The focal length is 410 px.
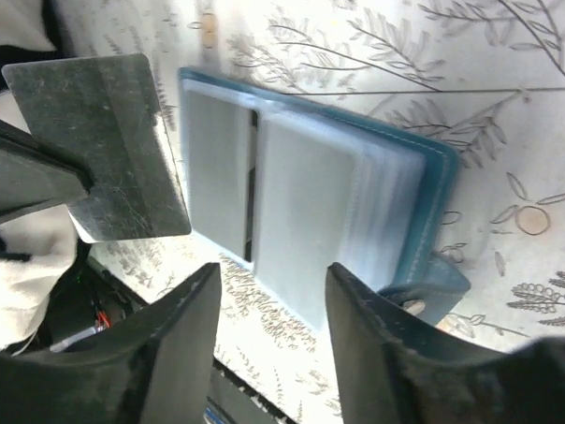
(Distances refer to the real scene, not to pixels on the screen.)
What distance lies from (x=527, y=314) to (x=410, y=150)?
0.066 meters

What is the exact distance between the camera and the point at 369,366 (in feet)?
0.268

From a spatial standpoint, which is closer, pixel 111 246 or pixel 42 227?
pixel 42 227

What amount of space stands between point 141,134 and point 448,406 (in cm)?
14.4

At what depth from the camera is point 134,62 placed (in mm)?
143

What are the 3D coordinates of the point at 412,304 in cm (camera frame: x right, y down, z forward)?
(4.6, 3.3, 14.4)

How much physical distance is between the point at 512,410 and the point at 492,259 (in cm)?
10.9

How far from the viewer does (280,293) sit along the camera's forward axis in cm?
19.8

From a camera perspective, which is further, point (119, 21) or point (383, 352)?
point (119, 21)

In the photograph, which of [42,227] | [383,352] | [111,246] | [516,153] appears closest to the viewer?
[383,352]

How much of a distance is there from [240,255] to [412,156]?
0.122m

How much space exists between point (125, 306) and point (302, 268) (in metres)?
0.301

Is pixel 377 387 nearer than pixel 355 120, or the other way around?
pixel 377 387

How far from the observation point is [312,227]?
0.169 metres

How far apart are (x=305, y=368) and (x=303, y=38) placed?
172mm

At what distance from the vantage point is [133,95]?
0.150 m

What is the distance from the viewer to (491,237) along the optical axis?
0.439 ft

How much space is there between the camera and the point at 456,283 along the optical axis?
146mm

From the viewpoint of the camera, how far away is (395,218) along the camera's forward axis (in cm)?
13.9

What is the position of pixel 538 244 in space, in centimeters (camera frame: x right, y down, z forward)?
(7.8, 1.0, 12.4)

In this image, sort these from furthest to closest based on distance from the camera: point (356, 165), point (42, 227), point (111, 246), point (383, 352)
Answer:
point (111, 246) > point (42, 227) > point (356, 165) > point (383, 352)

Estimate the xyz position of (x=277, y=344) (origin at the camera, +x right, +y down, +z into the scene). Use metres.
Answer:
(-0.003, 0.080, 0.242)

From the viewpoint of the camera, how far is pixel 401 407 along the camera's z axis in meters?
0.060
